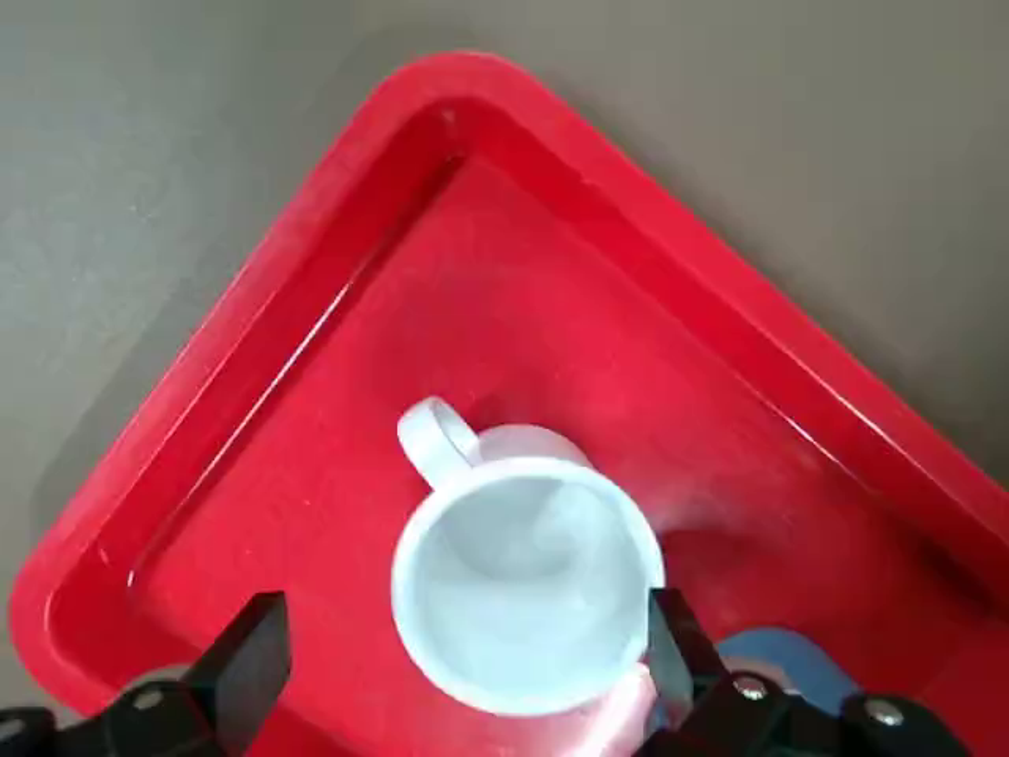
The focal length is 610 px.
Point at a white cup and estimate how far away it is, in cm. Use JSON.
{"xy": [527, 563], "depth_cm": 22.1}
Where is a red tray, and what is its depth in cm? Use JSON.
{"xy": [470, 253], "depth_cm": 22.0}
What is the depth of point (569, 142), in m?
0.186
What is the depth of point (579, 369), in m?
0.228
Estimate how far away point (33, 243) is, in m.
0.215
